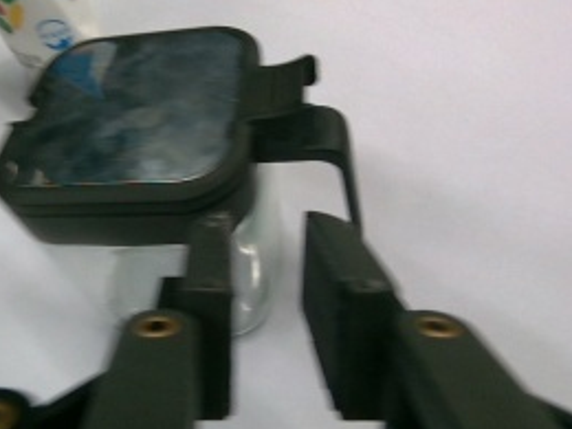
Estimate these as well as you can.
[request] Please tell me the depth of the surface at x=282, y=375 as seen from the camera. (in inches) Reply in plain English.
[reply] 6.7 inches from the camera.
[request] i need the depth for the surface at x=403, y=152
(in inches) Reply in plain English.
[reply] The camera is 9.2 inches from the surface at x=403, y=152.
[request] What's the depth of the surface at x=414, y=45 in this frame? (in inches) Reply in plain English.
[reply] I'd estimate 11.3 inches.
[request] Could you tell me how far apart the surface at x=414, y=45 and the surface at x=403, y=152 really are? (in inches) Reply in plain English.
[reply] Somewhere around 3.4 inches.
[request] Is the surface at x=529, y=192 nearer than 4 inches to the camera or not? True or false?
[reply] False
